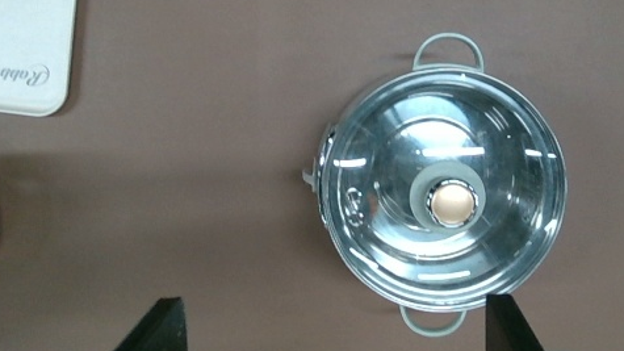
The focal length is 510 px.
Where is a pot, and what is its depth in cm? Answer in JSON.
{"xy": [438, 175], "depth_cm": 46.5}
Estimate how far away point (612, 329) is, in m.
0.64
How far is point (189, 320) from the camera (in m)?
0.64
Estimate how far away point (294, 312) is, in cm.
63.8
